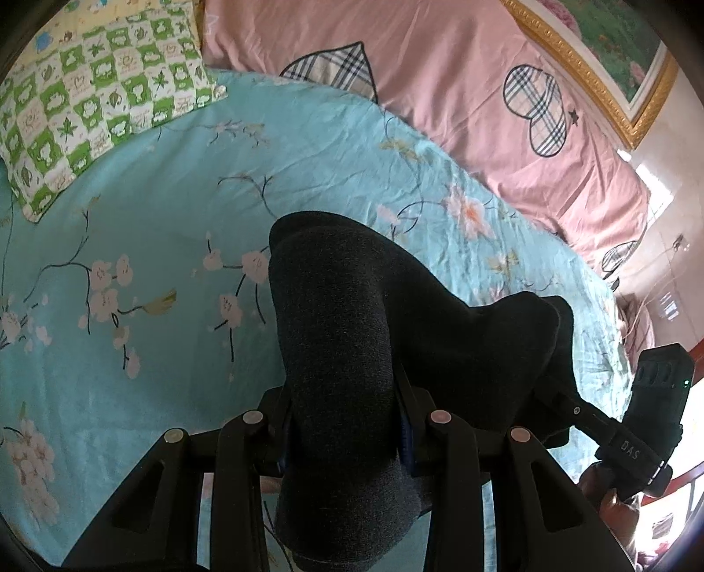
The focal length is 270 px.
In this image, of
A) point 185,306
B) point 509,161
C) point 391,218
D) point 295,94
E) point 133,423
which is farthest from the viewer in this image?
point 509,161

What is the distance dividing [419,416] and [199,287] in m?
0.169

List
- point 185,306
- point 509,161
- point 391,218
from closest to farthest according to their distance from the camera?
point 185,306 → point 391,218 → point 509,161

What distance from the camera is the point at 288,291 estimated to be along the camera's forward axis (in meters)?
0.103

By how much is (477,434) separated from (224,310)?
168mm

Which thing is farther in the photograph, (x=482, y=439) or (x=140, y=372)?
(x=140, y=372)

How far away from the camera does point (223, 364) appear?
157mm

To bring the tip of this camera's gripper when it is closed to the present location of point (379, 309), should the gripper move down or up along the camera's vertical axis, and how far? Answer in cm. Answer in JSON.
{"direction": "up", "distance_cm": 2.9}

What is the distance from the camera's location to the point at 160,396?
12.7 centimetres

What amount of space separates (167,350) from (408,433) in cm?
15.2

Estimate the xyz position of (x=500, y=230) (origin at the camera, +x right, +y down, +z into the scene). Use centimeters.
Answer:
(26.1, -10.9, 39.3)

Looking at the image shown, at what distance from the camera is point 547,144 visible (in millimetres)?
368

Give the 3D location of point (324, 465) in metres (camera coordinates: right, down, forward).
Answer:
(-0.007, 0.054, 0.073)

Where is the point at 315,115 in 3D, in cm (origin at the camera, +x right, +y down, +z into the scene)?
(-4.5, -26.3, 33.1)

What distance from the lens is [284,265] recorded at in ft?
0.353

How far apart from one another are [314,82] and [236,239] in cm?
35.0

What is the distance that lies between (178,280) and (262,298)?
0.066 meters

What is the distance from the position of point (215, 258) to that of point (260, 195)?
3.38 inches

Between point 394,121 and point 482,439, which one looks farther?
point 394,121

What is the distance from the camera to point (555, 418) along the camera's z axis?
134 millimetres

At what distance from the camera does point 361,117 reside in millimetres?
353

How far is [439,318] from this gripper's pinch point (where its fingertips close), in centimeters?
5.3

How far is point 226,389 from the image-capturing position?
14.9cm

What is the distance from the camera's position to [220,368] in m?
0.154

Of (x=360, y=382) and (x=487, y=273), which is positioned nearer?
(x=360, y=382)

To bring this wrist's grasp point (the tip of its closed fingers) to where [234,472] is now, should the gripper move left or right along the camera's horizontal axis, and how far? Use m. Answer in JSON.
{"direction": "left", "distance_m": 0.027}

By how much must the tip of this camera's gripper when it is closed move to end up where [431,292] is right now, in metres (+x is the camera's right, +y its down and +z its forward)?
(0.045, -0.036, 0.004)
